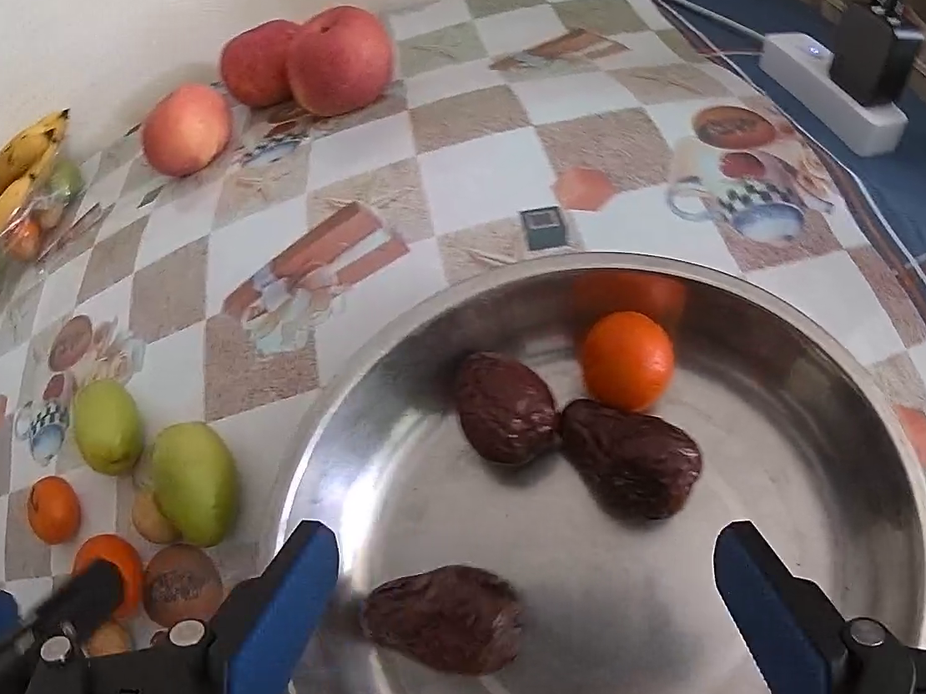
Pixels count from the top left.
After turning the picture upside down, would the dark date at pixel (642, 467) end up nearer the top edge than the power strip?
Yes.

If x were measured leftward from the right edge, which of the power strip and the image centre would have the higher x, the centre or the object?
The centre.

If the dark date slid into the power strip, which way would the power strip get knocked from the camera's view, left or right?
Right.

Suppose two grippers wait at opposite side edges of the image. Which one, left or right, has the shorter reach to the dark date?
Right.

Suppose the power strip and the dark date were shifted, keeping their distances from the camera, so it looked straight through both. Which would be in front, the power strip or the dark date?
The dark date.

